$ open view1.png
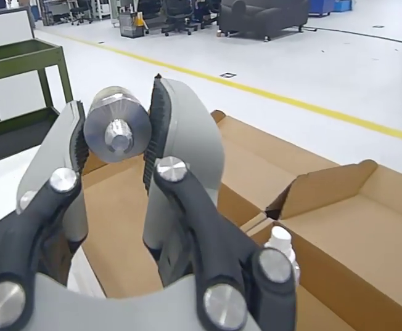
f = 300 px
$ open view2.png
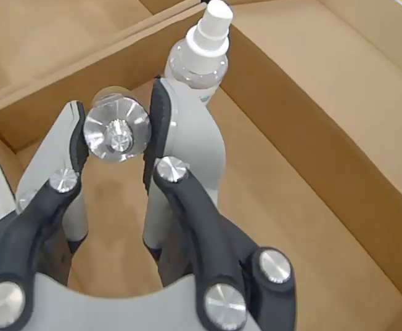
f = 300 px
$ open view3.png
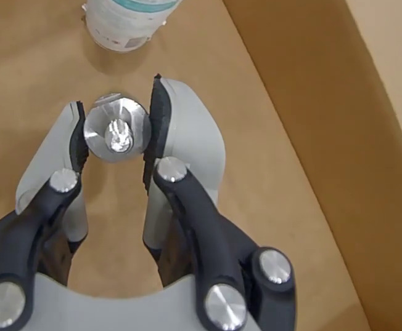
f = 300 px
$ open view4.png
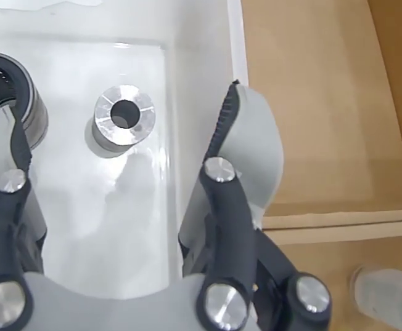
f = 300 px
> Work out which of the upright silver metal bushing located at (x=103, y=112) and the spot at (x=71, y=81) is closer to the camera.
The upright silver metal bushing located at (x=103, y=112).
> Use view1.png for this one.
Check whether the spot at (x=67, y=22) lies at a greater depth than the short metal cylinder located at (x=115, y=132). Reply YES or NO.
YES.
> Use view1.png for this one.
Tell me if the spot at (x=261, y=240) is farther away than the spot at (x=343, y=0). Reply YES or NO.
NO.
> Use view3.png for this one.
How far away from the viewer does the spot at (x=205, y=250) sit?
0.08 m.
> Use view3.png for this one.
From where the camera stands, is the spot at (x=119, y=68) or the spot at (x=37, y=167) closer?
The spot at (x=37, y=167).
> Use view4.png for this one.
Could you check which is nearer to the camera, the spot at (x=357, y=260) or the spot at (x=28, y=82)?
The spot at (x=28, y=82).
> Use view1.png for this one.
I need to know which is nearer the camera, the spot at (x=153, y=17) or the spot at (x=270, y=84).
The spot at (x=270, y=84).
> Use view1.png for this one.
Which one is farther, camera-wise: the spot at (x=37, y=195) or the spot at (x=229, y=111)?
The spot at (x=229, y=111).
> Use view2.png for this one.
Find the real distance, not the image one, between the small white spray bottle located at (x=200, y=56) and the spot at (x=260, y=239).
0.16 m.
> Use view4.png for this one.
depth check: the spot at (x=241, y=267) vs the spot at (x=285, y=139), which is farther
The spot at (x=285, y=139).
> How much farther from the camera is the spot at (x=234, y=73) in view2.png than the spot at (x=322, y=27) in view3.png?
0.14 m.
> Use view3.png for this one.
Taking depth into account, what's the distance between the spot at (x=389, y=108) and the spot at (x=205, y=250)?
0.11 m.
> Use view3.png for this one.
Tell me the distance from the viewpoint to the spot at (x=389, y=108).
0.14 m.
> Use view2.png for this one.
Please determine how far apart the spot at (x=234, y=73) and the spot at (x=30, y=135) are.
0.19 m.
